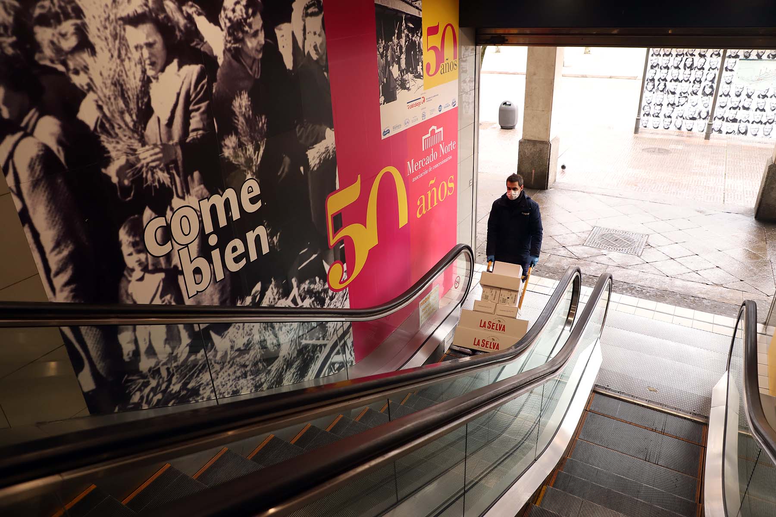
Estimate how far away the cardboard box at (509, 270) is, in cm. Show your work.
Edges: (493, 267), (522, 272)
Real size ≈ 31.8 cm
Size in pixels = √((522 − 493)² + (272 − 267)²) = 29 px
Focal length ≈ 570 px
Distance = focal length × real size / size in pixels = 570 × 31.8 / 29 = 625.0 cm
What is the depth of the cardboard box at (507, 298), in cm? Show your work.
Edges: (498, 296), (518, 299)
Real size ≈ 20.3 cm
Size in pixels = √((518 − 498)² + (299 − 296)²) = 20 px
Distance = focal length × real size / size in pixels = 570 × 20.3 / 20 = 578.5 cm
